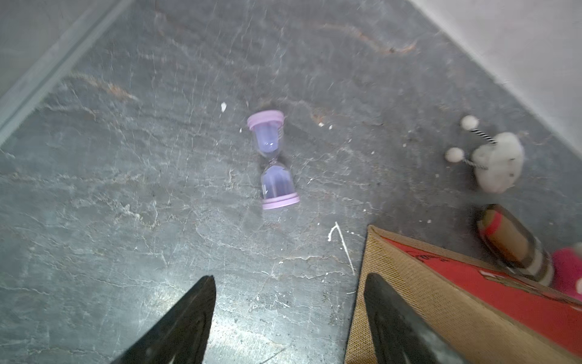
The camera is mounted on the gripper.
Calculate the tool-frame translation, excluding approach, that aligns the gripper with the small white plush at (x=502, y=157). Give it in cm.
right: 31.9, down: 2.9
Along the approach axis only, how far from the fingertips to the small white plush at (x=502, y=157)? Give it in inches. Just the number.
8.7
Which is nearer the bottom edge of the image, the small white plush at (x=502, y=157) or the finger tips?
the finger tips
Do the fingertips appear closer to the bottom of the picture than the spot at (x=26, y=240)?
yes
